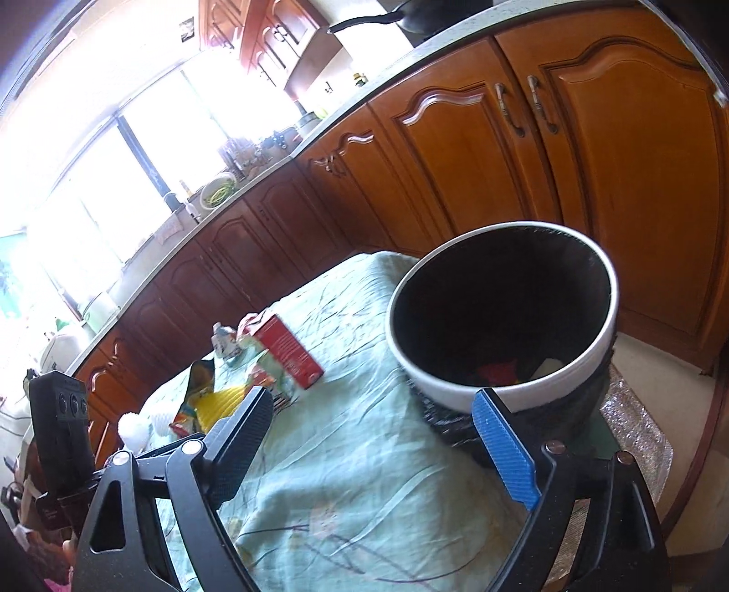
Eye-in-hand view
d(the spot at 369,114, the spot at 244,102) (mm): 1788
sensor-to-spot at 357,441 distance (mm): 204
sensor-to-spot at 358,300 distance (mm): 359
